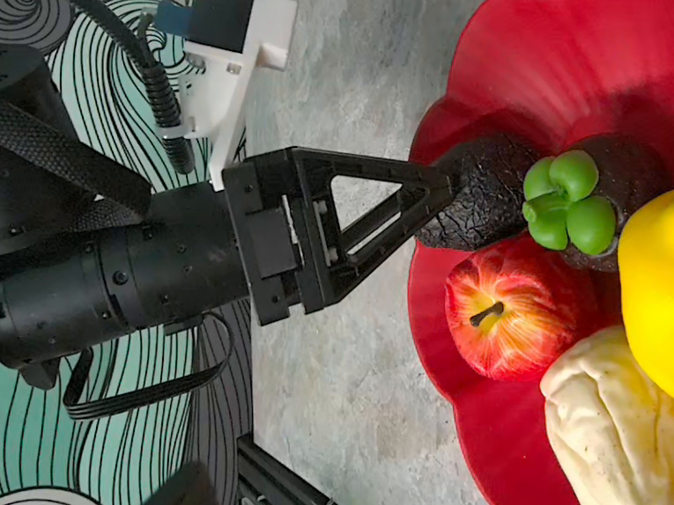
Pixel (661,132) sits 24.8 cm from the camera.
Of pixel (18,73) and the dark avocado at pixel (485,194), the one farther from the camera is the dark avocado at pixel (485,194).
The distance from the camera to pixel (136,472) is 80.9 cm.
